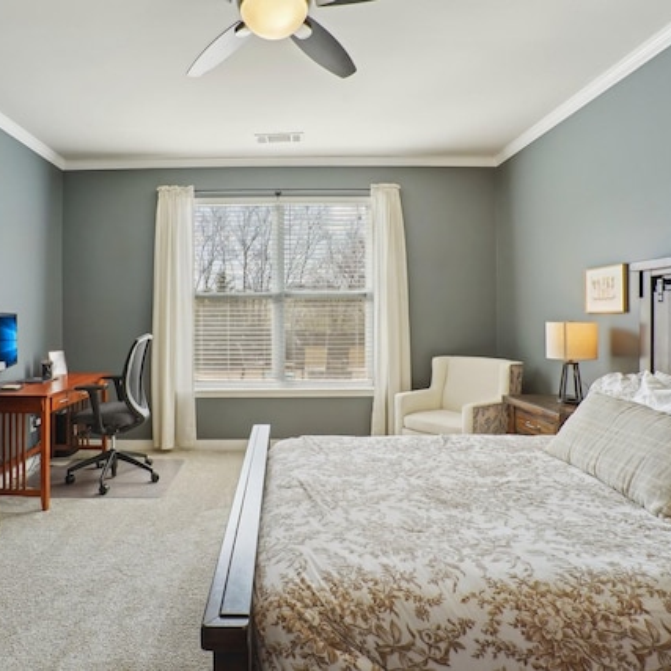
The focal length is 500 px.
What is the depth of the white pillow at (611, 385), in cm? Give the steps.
Edges: (591, 384), (639, 387)
Physical size ≈ 24.4 cm
Apparent size = √((639 − 591)² + (387 − 384)²) = 48 px
Depth = focal length × physical size / apparent size = 500 × 24.4 / 48 = 254.2 cm
